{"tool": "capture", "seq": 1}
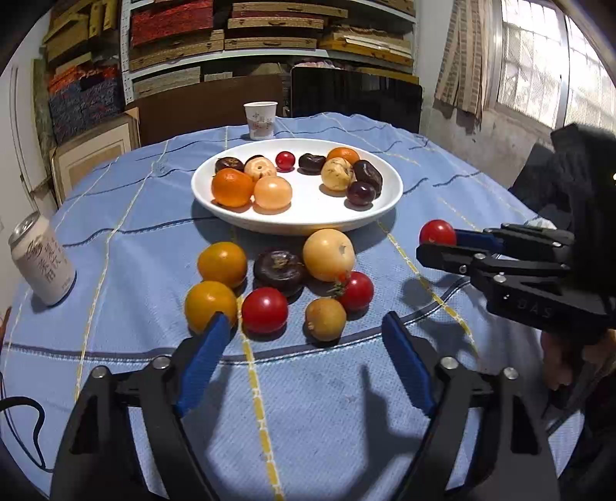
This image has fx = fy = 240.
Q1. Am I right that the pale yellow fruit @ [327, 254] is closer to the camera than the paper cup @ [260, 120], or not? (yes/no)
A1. yes

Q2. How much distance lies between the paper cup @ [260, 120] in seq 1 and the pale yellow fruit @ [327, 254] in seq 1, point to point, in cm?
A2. 40.5

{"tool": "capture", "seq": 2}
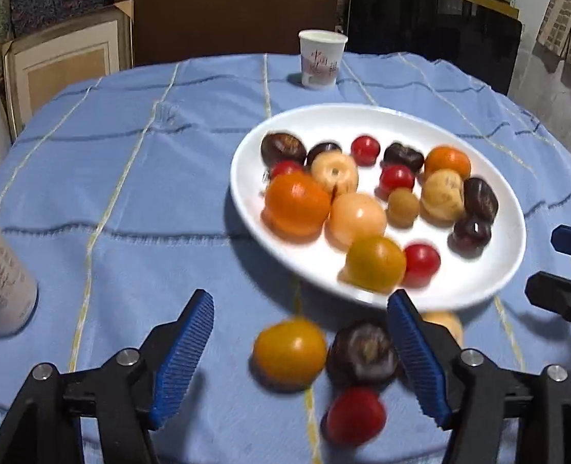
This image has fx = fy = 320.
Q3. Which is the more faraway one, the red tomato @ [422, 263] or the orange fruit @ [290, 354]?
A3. red tomato

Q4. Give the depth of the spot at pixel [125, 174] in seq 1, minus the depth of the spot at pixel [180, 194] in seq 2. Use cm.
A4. 9.6

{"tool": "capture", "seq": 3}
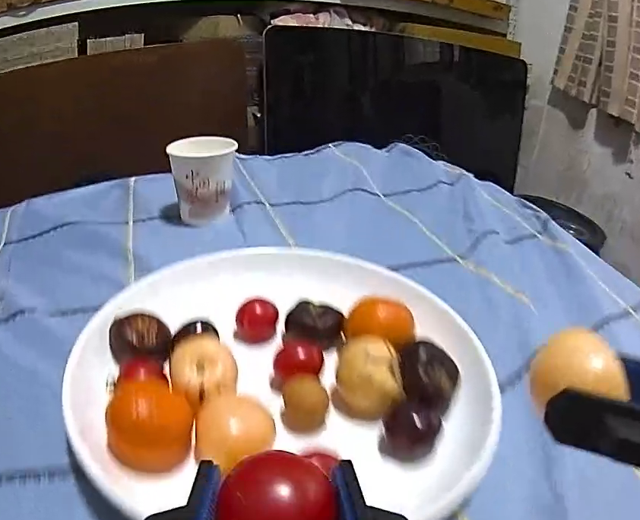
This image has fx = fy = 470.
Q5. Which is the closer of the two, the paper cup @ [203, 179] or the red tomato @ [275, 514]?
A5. red tomato

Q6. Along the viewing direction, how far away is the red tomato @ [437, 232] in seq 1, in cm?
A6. 15.0

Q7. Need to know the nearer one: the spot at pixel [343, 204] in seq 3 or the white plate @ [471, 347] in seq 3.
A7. white plate @ [471, 347] in seq 3

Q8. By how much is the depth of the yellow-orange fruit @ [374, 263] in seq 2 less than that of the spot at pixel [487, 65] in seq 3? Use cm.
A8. 129.3

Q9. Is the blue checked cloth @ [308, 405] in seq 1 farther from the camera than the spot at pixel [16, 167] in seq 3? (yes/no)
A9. no

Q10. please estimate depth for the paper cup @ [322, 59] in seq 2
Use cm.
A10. 39.8

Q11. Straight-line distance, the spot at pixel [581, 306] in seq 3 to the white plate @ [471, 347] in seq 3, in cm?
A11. 19.1

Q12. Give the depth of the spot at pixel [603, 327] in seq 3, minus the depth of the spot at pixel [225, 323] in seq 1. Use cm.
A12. 26.8

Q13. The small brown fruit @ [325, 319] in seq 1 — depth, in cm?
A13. 14.2

